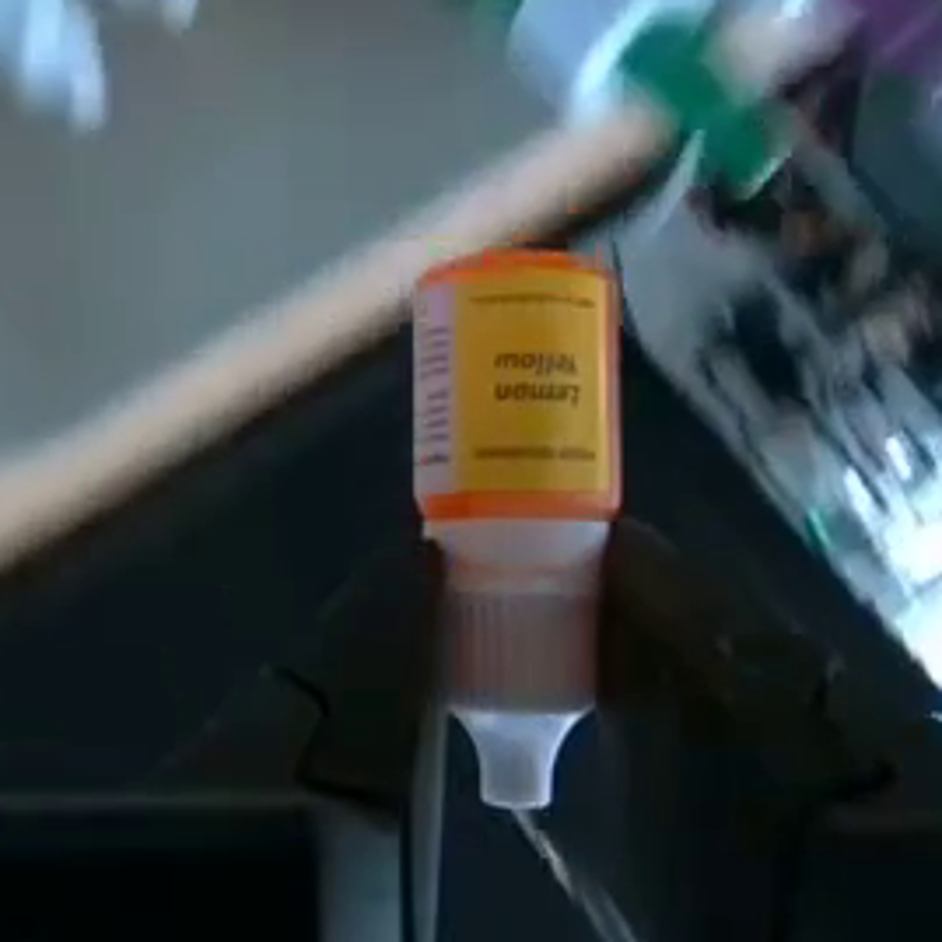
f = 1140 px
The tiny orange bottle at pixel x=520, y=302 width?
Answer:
0.6 inches
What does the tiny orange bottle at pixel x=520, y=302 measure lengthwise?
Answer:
1.9 inches
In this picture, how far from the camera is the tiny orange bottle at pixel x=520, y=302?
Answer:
3.8 inches
